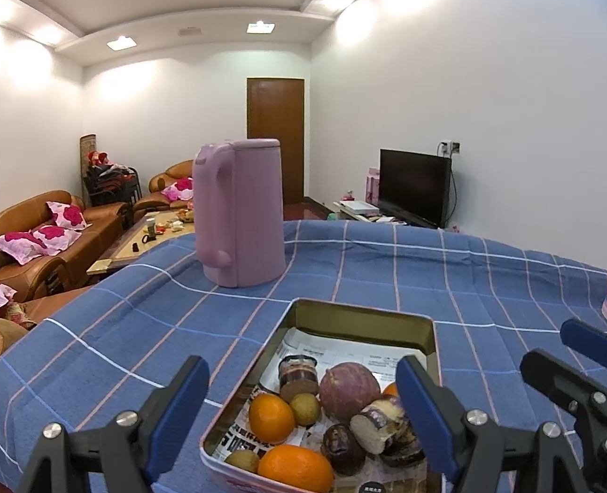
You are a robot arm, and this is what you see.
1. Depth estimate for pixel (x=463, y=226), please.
160.5 centimetres.
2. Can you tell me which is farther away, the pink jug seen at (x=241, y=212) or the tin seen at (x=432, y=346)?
The pink jug.
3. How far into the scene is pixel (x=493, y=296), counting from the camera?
39.4 centimetres.
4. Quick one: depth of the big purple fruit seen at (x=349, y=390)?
18.3 centimetres.
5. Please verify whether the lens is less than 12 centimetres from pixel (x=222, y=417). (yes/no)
No.
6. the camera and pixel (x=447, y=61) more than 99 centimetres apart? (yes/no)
Yes.
